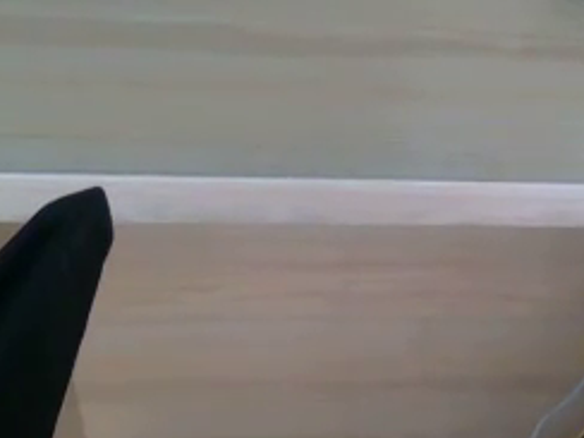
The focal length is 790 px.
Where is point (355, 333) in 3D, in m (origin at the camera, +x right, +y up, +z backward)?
(0.078, -0.141, -0.939)

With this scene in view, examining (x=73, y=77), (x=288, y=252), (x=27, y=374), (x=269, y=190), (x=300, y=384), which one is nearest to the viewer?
(x=27, y=374)

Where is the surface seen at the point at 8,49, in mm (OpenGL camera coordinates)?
(-122, 73, -353)

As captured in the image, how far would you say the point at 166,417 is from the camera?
1024 mm

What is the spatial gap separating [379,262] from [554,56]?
0.532 metres

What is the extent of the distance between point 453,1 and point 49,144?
22.3 centimetres

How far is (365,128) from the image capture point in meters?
0.306

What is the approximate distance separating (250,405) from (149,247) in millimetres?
281

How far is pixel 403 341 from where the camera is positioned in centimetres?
94.5

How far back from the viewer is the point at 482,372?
3.206 ft

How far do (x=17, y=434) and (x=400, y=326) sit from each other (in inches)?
33.83

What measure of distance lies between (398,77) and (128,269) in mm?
589

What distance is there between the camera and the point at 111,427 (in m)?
1.037

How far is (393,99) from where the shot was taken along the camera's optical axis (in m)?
0.325

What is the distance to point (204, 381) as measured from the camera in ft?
3.228

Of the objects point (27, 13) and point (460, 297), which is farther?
point (460, 297)

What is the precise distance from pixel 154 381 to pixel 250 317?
0.162m

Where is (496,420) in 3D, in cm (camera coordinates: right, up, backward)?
(27.7, -27.3, -102.8)

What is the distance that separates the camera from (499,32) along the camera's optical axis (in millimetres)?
377

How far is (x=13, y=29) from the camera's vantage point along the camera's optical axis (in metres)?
0.366

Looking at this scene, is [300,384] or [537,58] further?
[300,384]

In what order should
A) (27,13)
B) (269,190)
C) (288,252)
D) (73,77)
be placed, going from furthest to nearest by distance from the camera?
1. (288,252)
2. (27,13)
3. (73,77)
4. (269,190)

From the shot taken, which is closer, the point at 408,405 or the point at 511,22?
the point at 511,22
